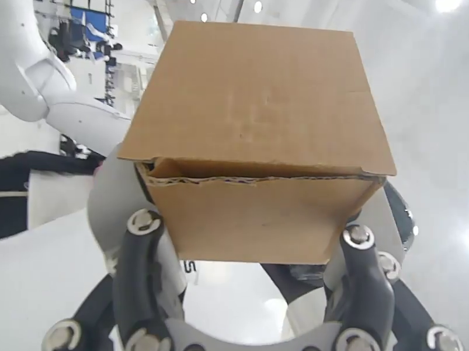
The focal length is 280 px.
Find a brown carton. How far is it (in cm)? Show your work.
Position in the image: (254, 142)
Endpoints: (125, 137), (389, 149)
Span in pixels = √((389 − 125)² + (149 − 137)²) = 264 px
Physical span ≈ 7.7 cm
Distance from the camera = focal length × physical span ÷ span in pixels = 280 × 7.7 ÷ 264 = 8.2 cm
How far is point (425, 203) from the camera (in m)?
4.78
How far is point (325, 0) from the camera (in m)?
6.22
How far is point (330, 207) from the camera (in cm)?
9.2
